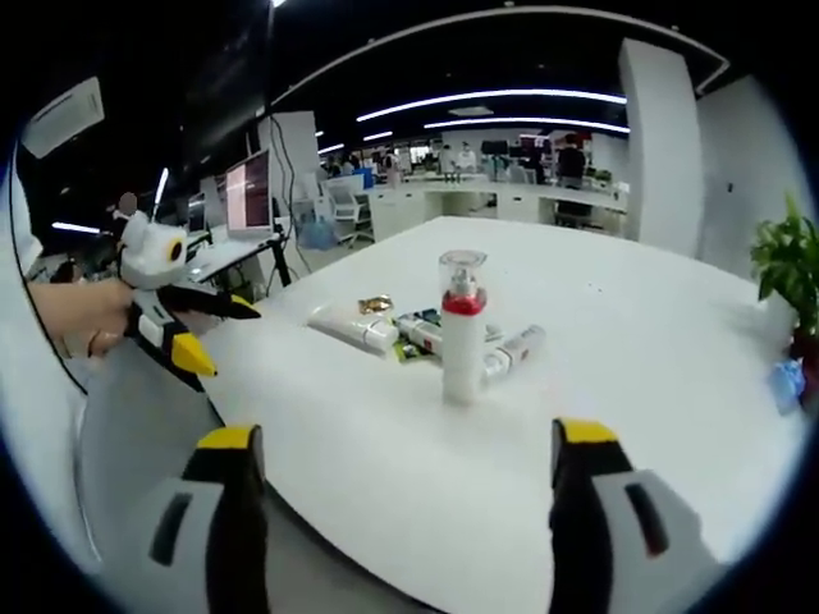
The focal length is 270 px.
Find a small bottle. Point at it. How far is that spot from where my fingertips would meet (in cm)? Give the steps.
Where the fingertips would meet: pixel (429, 414), depth ~ 12.8 cm
Small bottle: pixel (465, 293), depth ~ 23.3 cm
Ahead = object depth - fingertip depth = 23.3 - 12.8 = 10.5 cm
Right of the fingertips ~ 4.0 cm
Down from the fingertips ~ -6.6 cm
Straight-line distance = sqrt(ahead**2 + right**2 + down**2) = sqrt(10.5**2 + 4.0**2 + (-6.6)**2) = 13.0 cm
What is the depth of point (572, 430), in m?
0.078
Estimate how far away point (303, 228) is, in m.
3.634
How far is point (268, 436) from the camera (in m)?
0.258
